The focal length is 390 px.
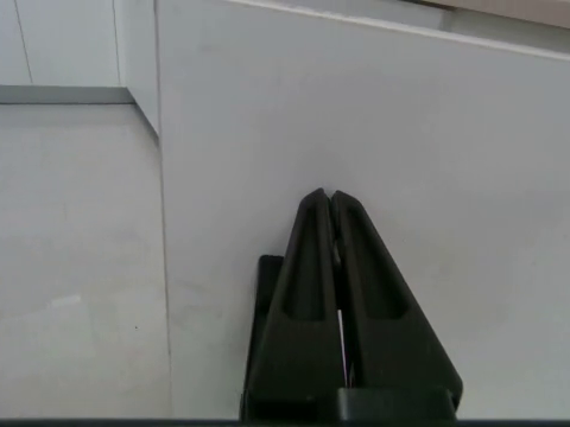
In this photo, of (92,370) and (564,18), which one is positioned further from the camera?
(92,370)

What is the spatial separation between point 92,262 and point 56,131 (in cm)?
81.8

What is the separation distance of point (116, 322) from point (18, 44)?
1158 mm

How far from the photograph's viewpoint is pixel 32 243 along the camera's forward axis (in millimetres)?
1076

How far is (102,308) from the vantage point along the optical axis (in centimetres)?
94.4

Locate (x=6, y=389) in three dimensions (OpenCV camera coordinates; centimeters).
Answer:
(-53.2, 33.8, 76.2)

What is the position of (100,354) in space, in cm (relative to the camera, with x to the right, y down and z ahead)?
(-39.9, 30.4, 85.3)

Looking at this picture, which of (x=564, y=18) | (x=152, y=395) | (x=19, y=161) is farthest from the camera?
(x=19, y=161)

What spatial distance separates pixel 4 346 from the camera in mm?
828

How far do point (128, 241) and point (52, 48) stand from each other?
889 mm

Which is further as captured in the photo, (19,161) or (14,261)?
(19,161)

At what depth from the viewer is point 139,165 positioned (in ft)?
4.78

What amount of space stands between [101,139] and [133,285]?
820 mm

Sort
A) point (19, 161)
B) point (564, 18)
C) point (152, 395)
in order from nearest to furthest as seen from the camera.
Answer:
1. point (564, 18)
2. point (152, 395)
3. point (19, 161)

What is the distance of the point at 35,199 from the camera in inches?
48.09

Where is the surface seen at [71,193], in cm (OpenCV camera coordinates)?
(-68.2, -6.3, 126.8)

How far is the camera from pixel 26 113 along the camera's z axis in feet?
5.50

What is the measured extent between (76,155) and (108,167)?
0.480 ft

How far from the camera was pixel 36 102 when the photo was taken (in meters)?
1.61

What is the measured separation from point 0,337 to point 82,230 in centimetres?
36.6

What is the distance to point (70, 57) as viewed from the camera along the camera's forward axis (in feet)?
4.98

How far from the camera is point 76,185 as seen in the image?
1.31m

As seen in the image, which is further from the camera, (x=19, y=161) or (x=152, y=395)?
(x=19, y=161)
